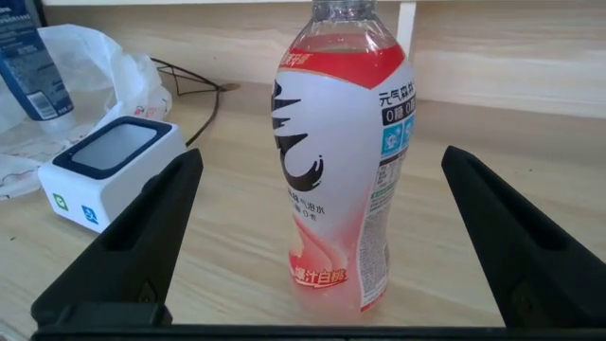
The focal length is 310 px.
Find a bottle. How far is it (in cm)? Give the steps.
Location: (342, 162)
Endpoints: (279, 155), (404, 155)
Span in the image = 404 − 279 = 125 px
Actual span ≈ 5.5 cm
Depth = focal length × actual span / span in the image = 310 × 5.5 / 125 = 13.6 cm
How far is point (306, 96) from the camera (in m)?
0.12
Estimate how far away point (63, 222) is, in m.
0.31
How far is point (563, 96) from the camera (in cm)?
39.9
